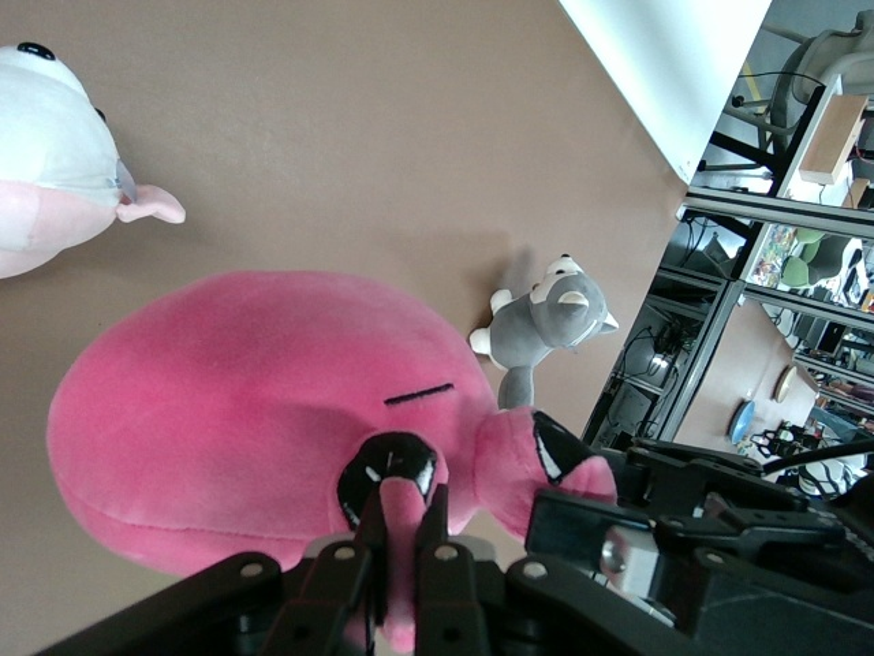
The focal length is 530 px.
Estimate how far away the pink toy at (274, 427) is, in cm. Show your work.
Actual size ≈ 17.3 cm
Endpoints: (76, 361), (528, 512)
Size in the image = √((528 − 76)² + (512 − 361)²) = 477 px
Depth = focal length × actual size / size in the image = 530 × 17.3 / 477 = 19.2 cm
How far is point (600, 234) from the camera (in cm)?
97.6
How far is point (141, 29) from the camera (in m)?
0.415
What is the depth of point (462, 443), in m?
0.205
